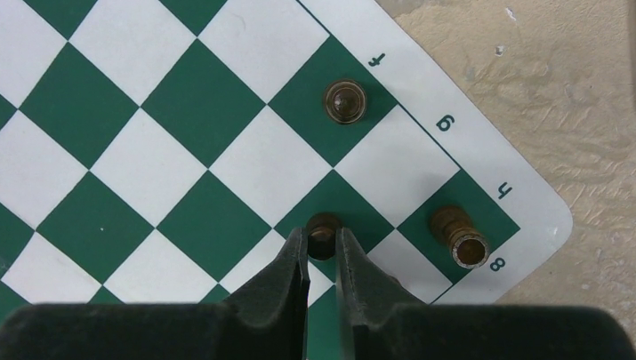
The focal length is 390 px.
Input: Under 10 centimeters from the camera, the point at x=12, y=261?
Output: no
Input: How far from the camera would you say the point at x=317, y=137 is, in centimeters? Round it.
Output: It's 16 centimeters away.
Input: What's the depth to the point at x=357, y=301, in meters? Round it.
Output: About 0.08 meters from the camera.
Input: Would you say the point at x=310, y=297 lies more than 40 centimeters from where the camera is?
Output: no
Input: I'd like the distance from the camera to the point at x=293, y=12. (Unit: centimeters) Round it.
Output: 15 centimeters.
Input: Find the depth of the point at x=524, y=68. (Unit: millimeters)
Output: Roughly 149 millimeters.
